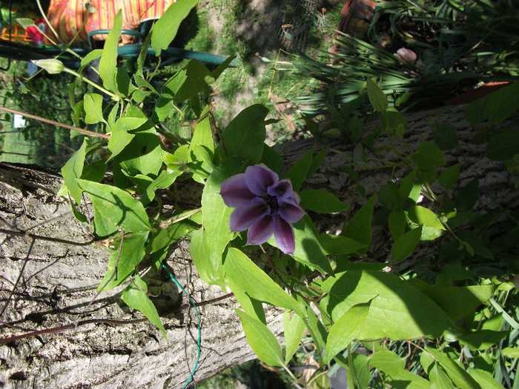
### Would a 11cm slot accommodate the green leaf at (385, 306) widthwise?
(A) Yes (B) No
A

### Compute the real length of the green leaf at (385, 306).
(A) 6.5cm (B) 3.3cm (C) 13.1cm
C

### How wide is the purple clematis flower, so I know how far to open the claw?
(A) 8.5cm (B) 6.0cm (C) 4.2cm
A

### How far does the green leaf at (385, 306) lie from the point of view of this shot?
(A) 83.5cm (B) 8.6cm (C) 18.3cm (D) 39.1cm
D

